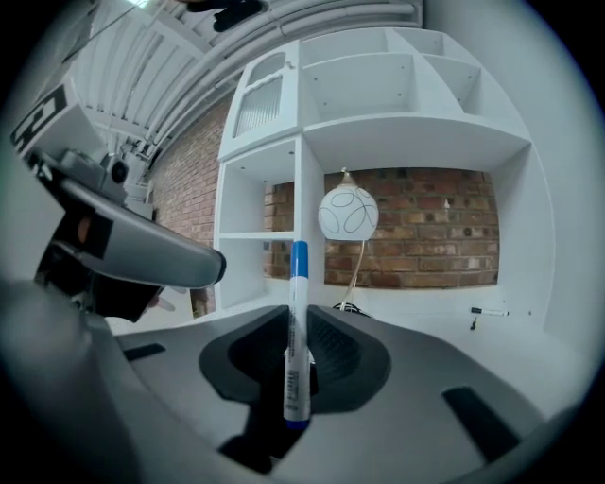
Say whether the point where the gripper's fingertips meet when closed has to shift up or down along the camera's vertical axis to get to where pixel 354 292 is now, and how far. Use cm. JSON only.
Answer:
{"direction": "down", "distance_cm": 13.8}

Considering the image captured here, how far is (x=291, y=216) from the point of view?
2.120 ft

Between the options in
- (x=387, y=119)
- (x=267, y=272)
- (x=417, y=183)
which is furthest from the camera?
(x=267, y=272)

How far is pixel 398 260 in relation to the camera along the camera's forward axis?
0.47 metres

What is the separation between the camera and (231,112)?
15.94 inches

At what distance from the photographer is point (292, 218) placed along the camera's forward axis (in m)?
0.64

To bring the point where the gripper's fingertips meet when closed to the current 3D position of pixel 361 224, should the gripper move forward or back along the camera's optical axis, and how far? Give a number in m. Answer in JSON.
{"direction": "forward", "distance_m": 0.145}

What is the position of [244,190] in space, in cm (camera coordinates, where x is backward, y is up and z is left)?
(-48.9, 16.9, 20.8)

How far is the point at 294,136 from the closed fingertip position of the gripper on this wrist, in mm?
361

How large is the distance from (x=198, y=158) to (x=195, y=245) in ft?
5.06

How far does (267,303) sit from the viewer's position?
1.556 ft

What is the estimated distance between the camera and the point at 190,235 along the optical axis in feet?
3.36

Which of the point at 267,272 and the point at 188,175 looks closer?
the point at 267,272

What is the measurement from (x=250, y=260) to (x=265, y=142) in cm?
40.3

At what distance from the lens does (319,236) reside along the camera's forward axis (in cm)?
42.0

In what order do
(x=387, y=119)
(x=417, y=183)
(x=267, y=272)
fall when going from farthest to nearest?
(x=267, y=272), (x=417, y=183), (x=387, y=119)

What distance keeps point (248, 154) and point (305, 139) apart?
170 millimetres

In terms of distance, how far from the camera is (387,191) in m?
0.49

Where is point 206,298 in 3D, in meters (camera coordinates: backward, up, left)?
(-0.922, -0.470, 0.721)

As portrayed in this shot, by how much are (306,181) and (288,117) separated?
0.17m

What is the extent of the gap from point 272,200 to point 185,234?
3.176 feet

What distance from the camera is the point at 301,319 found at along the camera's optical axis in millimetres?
105

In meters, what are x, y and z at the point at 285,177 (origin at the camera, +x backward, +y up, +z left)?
(-0.524, 0.228, 0.063)

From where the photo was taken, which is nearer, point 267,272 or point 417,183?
point 417,183

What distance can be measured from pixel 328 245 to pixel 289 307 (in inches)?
19.00

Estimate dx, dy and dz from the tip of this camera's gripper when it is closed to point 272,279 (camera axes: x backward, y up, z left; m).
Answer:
(-0.475, -0.127, 0.113)

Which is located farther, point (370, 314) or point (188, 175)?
point (188, 175)
